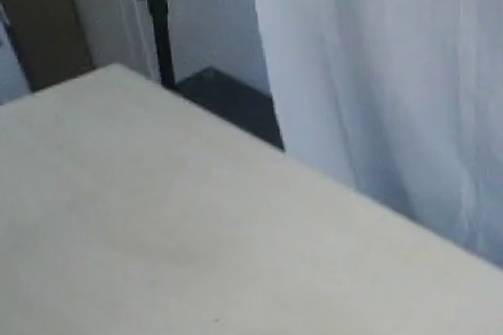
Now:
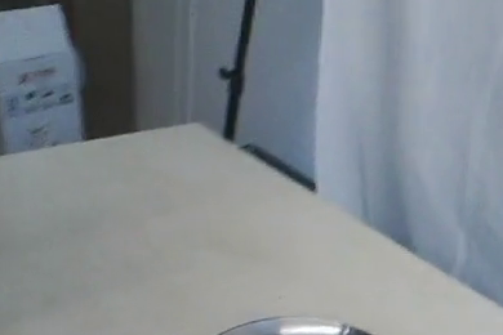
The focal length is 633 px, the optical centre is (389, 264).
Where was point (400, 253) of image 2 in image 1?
[382, 218]
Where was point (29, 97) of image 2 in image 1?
out of view
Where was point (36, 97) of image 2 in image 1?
out of view
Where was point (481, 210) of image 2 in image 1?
[485, 142]
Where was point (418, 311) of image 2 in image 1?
[408, 307]
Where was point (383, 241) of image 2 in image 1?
[359, 203]
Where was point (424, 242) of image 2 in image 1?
[419, 186]
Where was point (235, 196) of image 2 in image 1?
[164, 166]
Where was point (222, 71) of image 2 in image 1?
out of view
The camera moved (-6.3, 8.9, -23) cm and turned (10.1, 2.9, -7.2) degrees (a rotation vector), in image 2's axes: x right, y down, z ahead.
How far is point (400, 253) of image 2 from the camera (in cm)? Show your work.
Same point in image 1: (382, 218)
Lens distortion: small
Without the rotation = (382, 218) rotated by (-10.1, -2.9, 7.2) degrees = (349, 327)
Shift in y = 327 - 253 = 74 px
Pixels from centre = 327 - 264 = 63 px
Depth = (focal length × move down - pixels from centre × move ahead) / shift = (633 × 8.9 - 63 × (-23)) / 74 = (5633.7 - (-1449)) / 74 = 7082.7 / 74 = 95.7 cm
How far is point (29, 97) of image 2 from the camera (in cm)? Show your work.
Same point in image 1: out of view, so can't triangulate
Depth ≈ 175.3 cm
